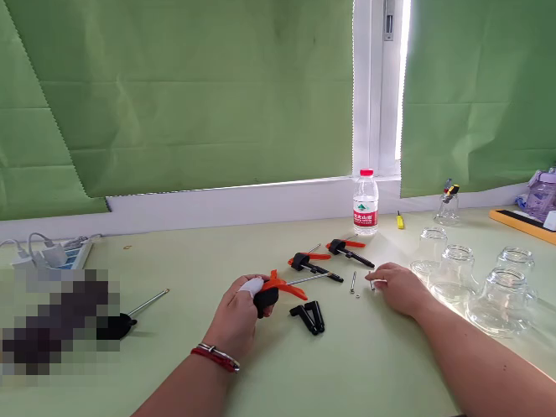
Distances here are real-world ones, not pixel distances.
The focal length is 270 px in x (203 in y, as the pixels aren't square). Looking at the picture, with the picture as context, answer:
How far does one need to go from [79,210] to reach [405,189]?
0.92 metres

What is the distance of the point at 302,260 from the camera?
22.02 inches

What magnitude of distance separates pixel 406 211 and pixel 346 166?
0.887 ft

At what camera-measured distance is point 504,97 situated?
64.0 cm

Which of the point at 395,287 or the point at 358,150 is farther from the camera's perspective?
the point at 358,150

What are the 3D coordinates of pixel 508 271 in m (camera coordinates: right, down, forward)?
(0.312, 0.116, 0.322)

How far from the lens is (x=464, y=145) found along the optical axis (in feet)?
2.30

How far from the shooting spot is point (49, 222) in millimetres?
902

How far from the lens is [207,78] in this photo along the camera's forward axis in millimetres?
642

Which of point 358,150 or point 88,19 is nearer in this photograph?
point 88,19

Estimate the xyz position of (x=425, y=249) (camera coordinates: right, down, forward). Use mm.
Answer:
(282, 105, 481)

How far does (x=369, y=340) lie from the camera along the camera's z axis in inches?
14.63

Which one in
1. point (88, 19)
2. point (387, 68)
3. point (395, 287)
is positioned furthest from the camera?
point (387, 68)

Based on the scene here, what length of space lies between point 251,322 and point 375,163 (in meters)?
0.67

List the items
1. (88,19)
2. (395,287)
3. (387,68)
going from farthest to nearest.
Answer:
(387,68) → (88,19) → (395,287)

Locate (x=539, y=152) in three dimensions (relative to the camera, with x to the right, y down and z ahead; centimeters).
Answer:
(87.4, -24.5, 72.6)

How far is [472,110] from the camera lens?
66.0 cm

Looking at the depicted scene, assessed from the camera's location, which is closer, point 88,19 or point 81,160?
point 88,19

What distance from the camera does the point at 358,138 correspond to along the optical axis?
785 millimetres

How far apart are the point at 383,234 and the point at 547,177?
490mm

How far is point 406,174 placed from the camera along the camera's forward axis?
746 millimetres

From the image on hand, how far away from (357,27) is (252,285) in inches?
32.57

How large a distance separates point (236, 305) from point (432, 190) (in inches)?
27.51
